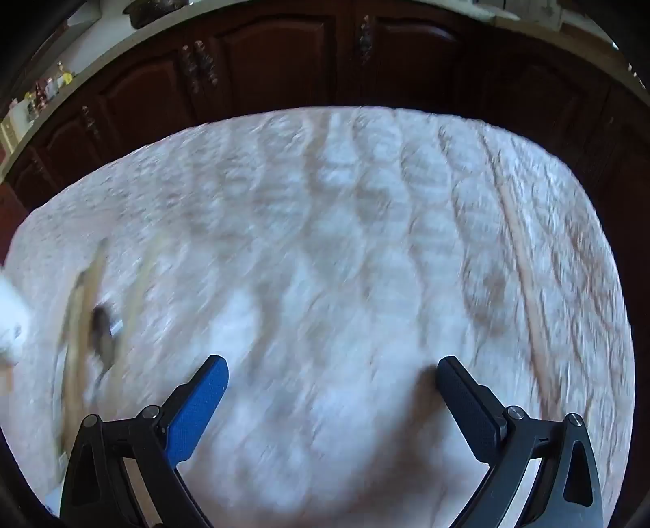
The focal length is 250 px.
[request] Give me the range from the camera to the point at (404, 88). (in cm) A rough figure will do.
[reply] 53 centimeters.
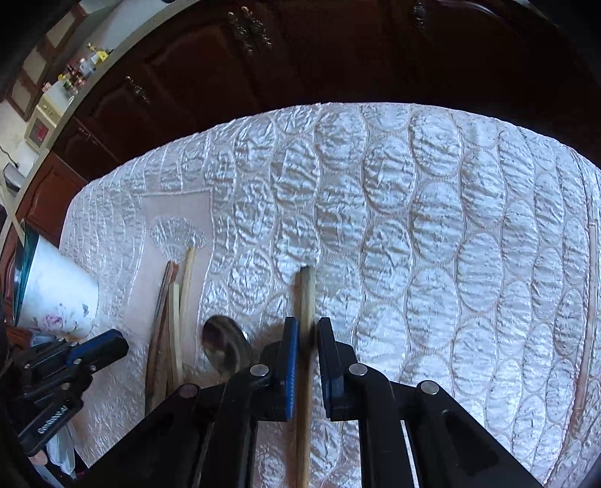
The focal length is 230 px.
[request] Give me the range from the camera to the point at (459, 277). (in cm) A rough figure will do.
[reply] 12 centimeters.
